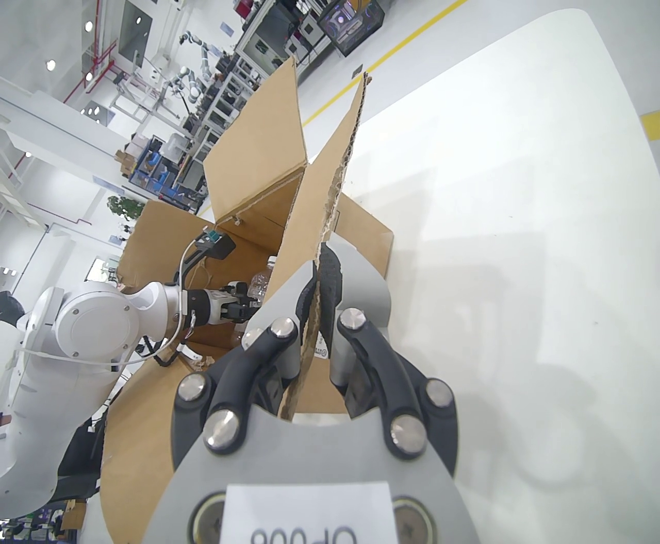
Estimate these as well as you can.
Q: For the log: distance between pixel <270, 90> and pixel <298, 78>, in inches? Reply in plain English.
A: The direct distance between pixel <270, 90> and pixel <298, 78> works out to 149.0 in.
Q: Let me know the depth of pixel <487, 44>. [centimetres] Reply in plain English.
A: Relative to the camera, pixel <487, 44> sits at a depth of 112.4 cm.
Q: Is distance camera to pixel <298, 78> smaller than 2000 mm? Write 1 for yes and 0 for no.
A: 0
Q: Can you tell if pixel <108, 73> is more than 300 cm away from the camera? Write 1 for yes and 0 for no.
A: 1
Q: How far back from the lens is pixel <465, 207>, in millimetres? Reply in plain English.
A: Pixel <465, 207> appears at a camera distance of 277 mm.
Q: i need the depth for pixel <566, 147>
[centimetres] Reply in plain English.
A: In camera coordinates, pixel <566, 147> has a depth of 21.7 cm.
